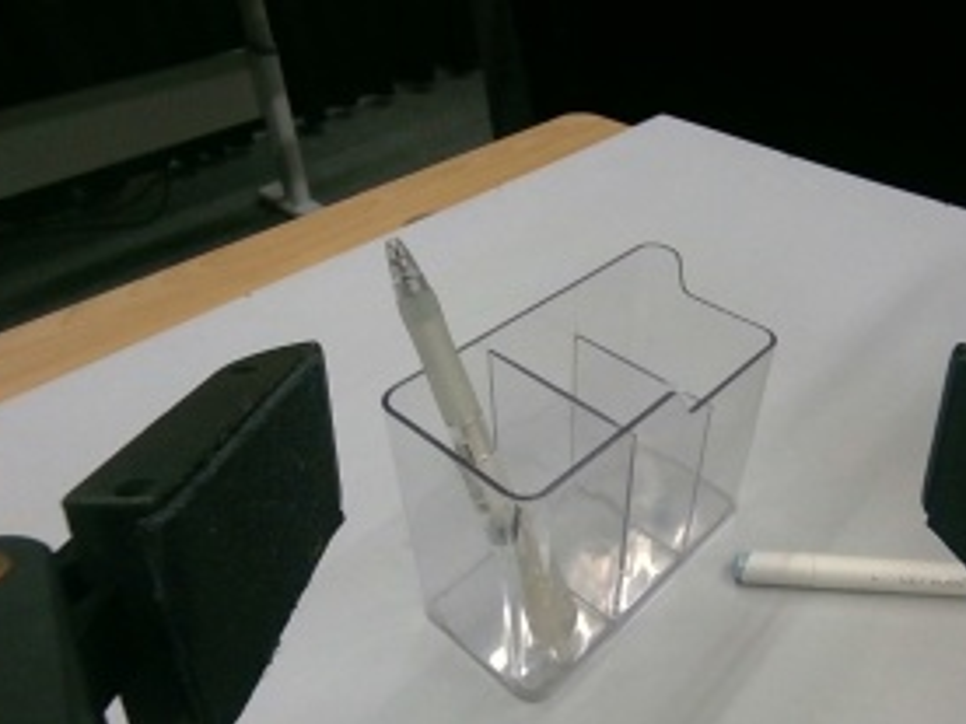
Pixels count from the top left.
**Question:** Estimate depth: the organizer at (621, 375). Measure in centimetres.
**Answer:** Roughly 26.7cm

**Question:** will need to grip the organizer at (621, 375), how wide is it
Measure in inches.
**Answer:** Roughly 5.8in

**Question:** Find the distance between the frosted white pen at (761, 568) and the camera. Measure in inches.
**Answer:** Roughly 11.3in

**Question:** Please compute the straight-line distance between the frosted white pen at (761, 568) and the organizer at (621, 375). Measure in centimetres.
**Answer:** Roughly 9.2cm

